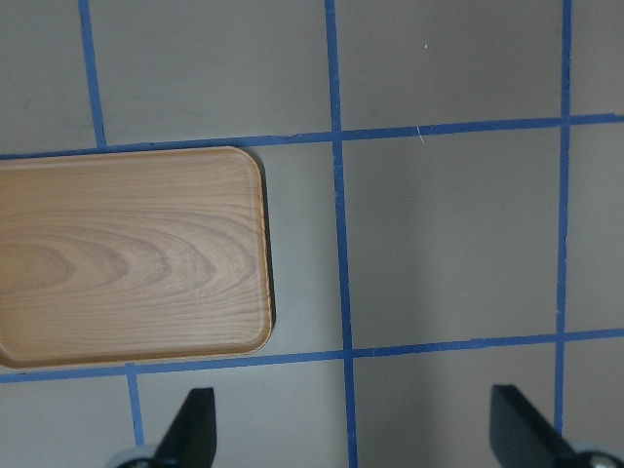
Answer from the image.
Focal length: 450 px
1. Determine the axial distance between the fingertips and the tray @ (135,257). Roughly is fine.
Along the gripper's pointing direction, the tray lies ahead of the fingertips by 33 centimeters.
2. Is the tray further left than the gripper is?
Yes
